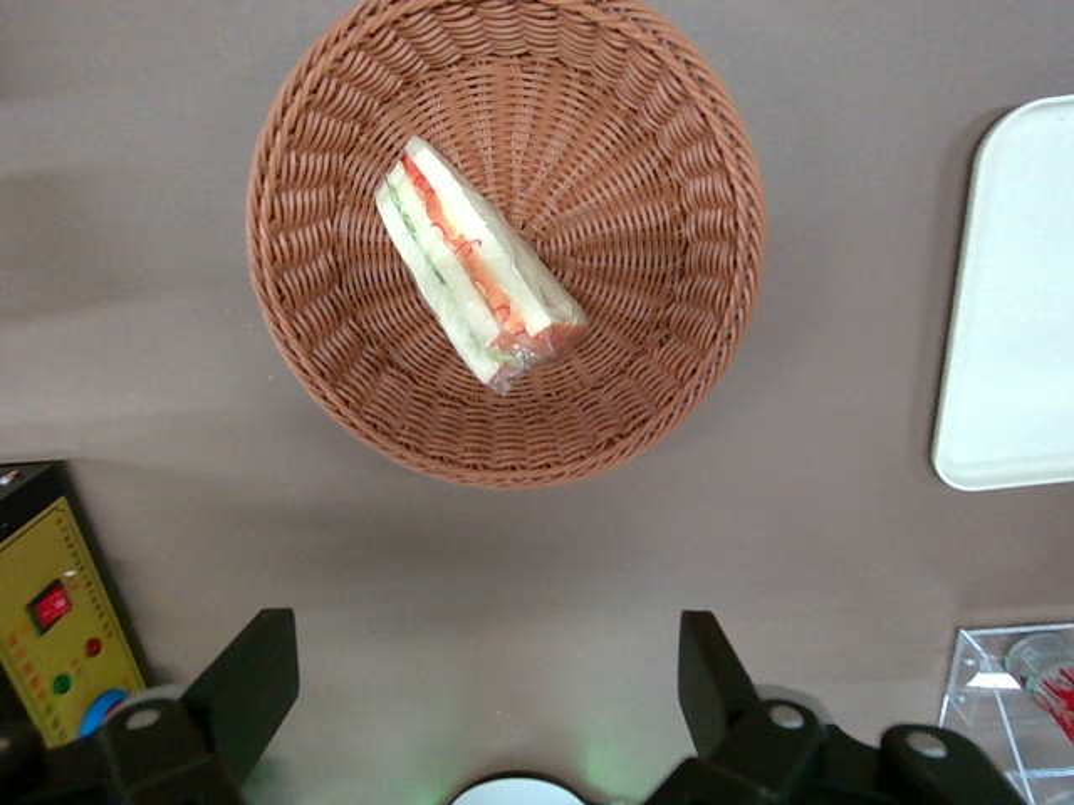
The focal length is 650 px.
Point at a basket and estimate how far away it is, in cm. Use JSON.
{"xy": [673, 359], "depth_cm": 41.3}
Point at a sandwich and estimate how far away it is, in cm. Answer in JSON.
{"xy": [479, 280], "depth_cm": 32.1}
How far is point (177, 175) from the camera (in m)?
0.400
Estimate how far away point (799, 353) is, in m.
0.448
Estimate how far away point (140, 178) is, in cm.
40.1
